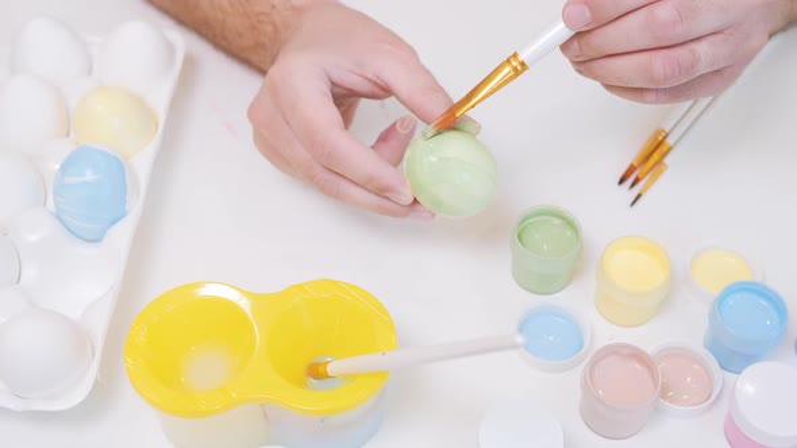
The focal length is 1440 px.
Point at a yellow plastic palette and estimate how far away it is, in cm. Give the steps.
Pixel: (254, 347)
Edges: (124, 358), (395, 336)
Apparent span = sqrt((395 - 124)^2 + (358 - 336)^2) = 272 px
Actual span ≈ 13.4 cm
Distance from the camera = focal length * actual span / apparent span = 1440 * 13.4 / 272 = 70.9 cm
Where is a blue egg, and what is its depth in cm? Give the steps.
Pixel: (91, 192)
Edges: (85, 239), (96, 147)
Apparent span = sqrt((96 - 85)^2 + (239 - 147)^2) = 93 px
Actual span ≈ 4.9 cm
Distance from the camera = focal length * actual span / apparent span = 1440 * 4.9 / 93 = 75.9 cm
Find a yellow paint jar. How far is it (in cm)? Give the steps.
Pixel: (632, 281)
Edges: (620, 325), (643, 238)
Apparent span = sqrt((643 - 620)^2 + (325 - 238)^2) = 90 px
Actual span ≈ 4.7 cm
Distance from the camera = focal length * actual span / apparent span = 1440 * 4.7 / 90 = 75.2 cm
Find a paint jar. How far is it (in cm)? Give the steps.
Pixel: (619, 390)
Edges: (607, 437), (630, 344)
Apparent span = sqrt((630 - 607)^2 + (437 - 344)^2) = 96 px
Actual span ≈ 4.7 cm
Distance from the camera = focal length * actual span / apparent span = 1440 * 4.7 / 96 = 70.5 cm
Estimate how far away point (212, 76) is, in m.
0.864
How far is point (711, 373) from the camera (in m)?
0.720
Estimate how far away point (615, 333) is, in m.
0.742
